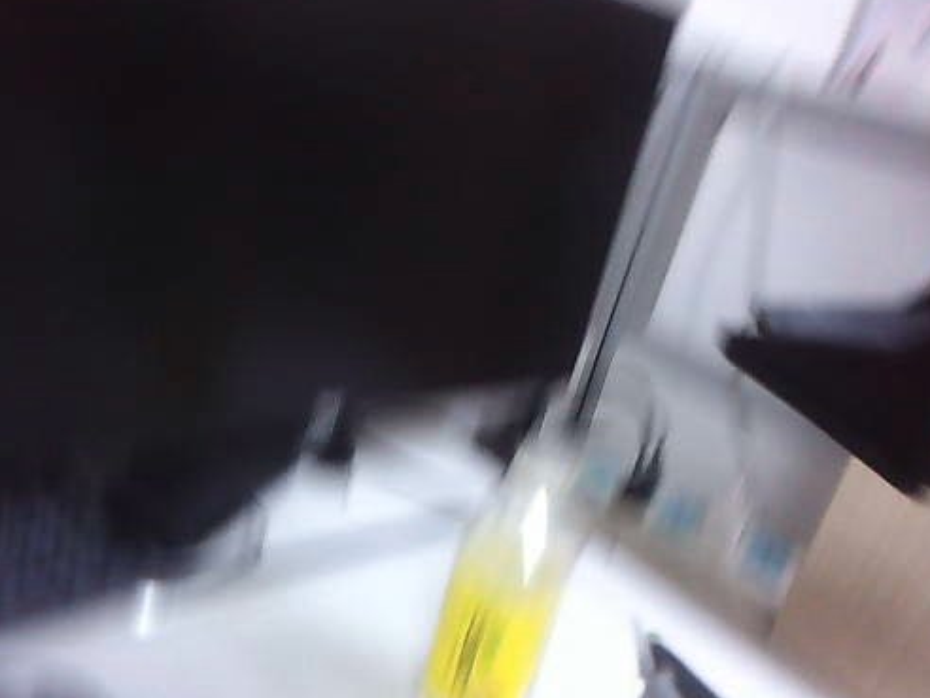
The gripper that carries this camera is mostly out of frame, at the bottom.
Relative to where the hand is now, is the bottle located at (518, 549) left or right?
right
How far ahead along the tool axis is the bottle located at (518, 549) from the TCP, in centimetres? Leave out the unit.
25.8
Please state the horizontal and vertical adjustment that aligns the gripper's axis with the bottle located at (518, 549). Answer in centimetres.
6.9 to the right, 21.8 down
